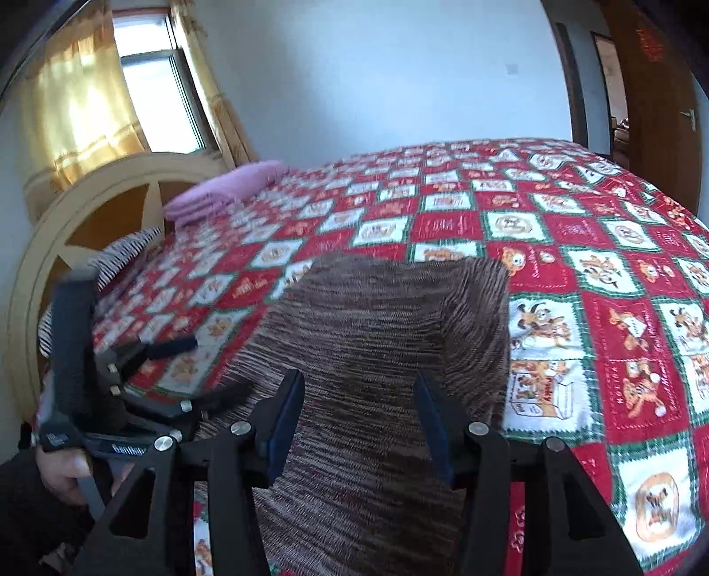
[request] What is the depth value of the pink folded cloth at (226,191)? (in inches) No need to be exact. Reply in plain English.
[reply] Looking through the camera, the pink folded cloth at (226,191) is about 38 inches away.
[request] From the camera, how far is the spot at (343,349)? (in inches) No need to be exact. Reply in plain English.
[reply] Along the camera's viewing axis, the spot at (343,349) is 8 inches out.
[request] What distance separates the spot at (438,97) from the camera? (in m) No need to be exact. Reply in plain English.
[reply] Measured from the camera, the spot at (438,97) is 1.42 meters away.
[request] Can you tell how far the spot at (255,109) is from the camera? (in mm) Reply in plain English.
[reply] The spot at (255,109) lies at roughly 1585 millimeters from the camera.
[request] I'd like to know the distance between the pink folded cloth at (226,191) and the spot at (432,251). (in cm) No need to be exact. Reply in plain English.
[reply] A straight line from the pink folded cloth at (226,191) to the spot at (432,251) would be 99 centimeters long.
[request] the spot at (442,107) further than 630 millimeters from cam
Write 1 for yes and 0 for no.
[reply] 1
